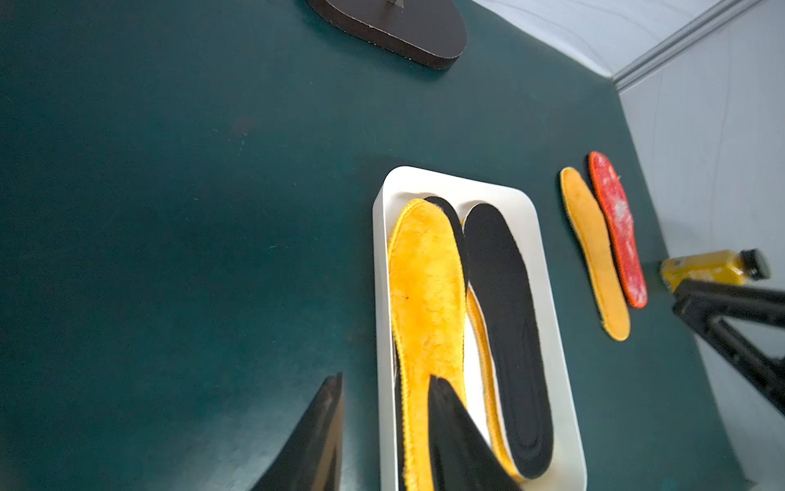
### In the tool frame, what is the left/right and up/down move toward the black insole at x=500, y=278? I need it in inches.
4.3 inches to the right, then 2.6 inches down

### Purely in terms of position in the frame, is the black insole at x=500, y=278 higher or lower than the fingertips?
Higher

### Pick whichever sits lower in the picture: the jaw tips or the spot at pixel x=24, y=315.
The jaw tips

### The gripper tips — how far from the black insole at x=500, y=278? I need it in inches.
Approximately 8.1 inches

